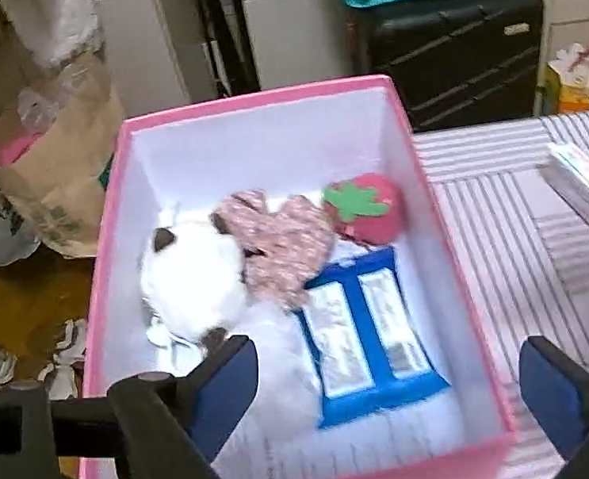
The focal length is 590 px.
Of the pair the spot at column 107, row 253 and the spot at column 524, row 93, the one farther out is the spot at column 524, row 93.
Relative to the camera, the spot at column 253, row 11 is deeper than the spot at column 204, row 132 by 67 cm.
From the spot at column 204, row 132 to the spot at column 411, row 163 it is 17 cm.
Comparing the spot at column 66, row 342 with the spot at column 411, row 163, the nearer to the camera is the spot at column 411, row 163.
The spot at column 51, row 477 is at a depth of 7 cm.
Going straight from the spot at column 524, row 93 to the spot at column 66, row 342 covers 110 cm.
